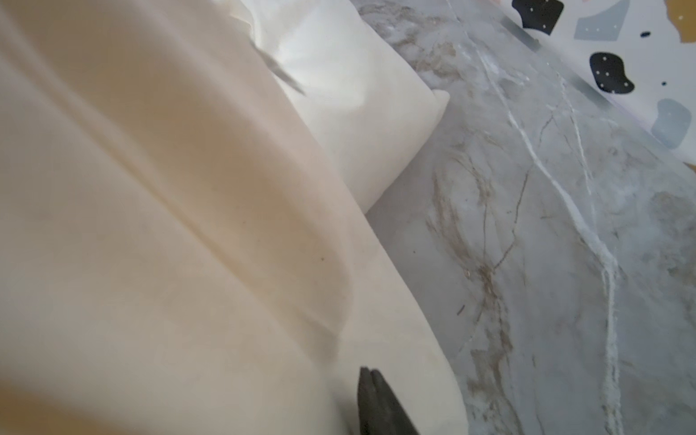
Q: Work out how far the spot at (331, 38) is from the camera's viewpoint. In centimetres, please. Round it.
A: 19 centimetres
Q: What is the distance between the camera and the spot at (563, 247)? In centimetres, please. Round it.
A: 26 centimetres
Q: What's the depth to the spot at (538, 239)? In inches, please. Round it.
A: 10 inches
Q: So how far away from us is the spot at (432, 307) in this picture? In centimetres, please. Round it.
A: 23 centimetres
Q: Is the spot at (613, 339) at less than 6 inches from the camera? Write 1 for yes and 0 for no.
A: 0
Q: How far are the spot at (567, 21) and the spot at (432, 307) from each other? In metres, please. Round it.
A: 0.32 metres
